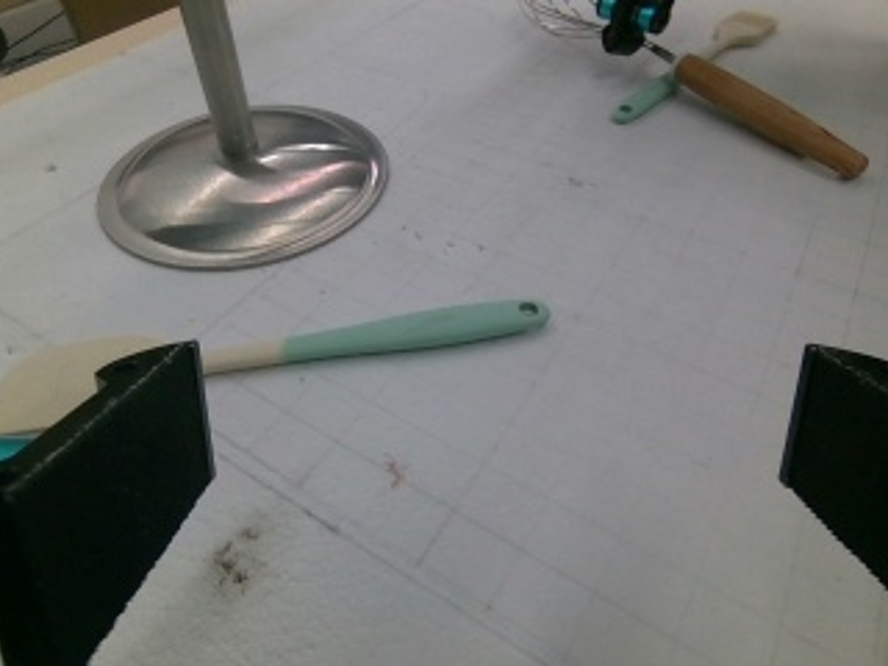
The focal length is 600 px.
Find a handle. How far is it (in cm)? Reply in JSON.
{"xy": [761, 112], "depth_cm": 32.7}
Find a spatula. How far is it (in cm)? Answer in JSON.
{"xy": [48, 384], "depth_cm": 22.6}
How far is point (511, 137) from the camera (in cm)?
34.4
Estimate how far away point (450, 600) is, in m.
0.17
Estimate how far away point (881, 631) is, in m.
0.17
